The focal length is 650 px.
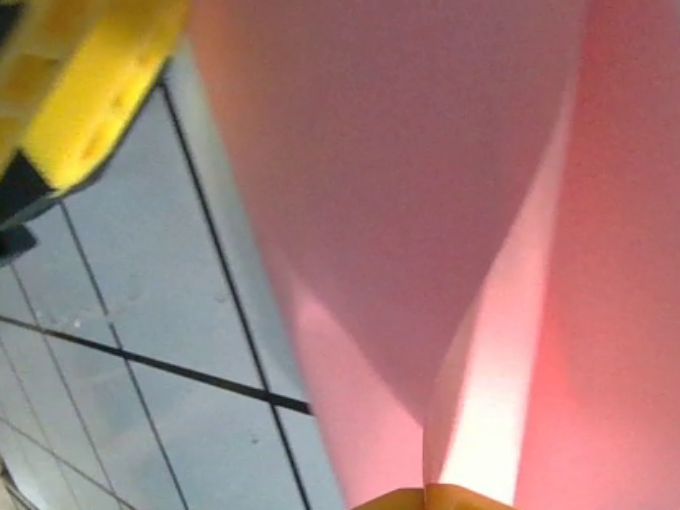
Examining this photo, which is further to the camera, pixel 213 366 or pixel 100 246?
pixel 100 246

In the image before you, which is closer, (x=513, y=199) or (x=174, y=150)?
(x=513, y=199)

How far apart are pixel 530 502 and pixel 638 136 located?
7.2cm

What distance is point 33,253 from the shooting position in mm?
293

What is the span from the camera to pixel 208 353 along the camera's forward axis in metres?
0.200

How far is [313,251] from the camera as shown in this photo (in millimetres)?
142

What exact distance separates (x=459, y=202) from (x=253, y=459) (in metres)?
0.133

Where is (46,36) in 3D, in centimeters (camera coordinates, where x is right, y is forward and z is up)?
(-3.9, 9.3, 2.9)

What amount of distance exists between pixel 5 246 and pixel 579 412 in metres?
0.123

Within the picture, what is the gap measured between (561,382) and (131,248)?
0.497 ft

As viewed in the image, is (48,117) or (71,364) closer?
(48,117)

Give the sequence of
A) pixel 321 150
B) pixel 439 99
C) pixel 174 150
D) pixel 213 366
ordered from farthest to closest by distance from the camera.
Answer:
pixel 213 366 > pixel 174 150 > pixel 321 150 > pixel 439 99

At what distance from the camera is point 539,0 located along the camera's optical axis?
0.274 ft

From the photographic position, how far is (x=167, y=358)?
226mm

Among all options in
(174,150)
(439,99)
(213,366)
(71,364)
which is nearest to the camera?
(439,99)

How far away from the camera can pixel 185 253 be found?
0.186 meters

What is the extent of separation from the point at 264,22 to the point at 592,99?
68 millimetres

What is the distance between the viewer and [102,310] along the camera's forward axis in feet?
0.842

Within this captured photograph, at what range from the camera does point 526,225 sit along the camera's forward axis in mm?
97

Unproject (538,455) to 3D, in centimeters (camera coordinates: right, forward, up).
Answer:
(3.6, 11.2, -3.6)

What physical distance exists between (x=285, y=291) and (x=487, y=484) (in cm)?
6.6

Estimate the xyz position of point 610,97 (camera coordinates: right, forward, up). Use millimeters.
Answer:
(35, 81, 20)

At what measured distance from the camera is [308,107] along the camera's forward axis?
12.6cm
